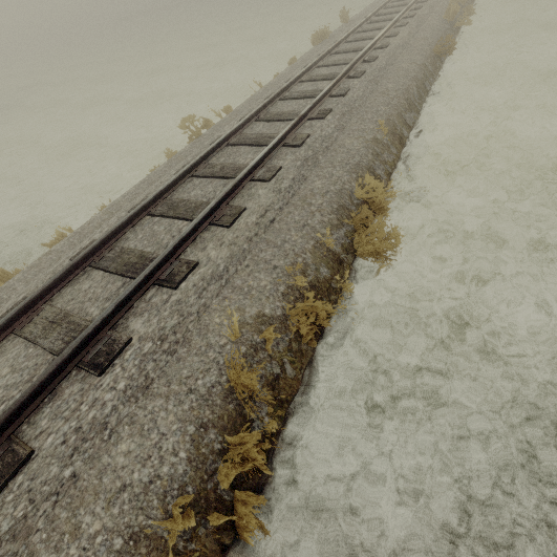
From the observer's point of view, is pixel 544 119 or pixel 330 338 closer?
pixel 330 338

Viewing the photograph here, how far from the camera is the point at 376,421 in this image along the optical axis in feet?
12.8

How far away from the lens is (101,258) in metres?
5.73

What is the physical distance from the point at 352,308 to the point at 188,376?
2.50m

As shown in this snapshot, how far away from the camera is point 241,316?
4.39 metres

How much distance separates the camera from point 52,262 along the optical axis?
6.40 metres

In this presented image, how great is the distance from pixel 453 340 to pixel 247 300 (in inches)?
110

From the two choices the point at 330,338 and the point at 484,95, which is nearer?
the point at 330,338

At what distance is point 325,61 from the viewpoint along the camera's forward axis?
36.8 feet

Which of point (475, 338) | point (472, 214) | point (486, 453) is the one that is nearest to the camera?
point (486, 453)

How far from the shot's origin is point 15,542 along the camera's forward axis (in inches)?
123

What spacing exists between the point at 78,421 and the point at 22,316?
7.51 ft

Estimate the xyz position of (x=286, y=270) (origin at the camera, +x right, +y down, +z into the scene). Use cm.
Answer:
(13, -13, 472)

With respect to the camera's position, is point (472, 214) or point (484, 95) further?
point (484, 95)

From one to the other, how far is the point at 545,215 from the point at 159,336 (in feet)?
21.6

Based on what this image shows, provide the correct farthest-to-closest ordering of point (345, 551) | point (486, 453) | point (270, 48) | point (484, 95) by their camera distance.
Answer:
point (270, 48) → point (484, 95) → point (486, 453) → point (345, 551)

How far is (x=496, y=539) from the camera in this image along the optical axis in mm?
2964

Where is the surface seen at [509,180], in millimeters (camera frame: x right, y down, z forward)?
(4717, -1996, 6583)

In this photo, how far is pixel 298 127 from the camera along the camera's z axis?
7.70 m

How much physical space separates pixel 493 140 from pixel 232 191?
6569 mm

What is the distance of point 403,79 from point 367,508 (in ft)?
33.1

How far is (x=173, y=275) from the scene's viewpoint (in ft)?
16.3
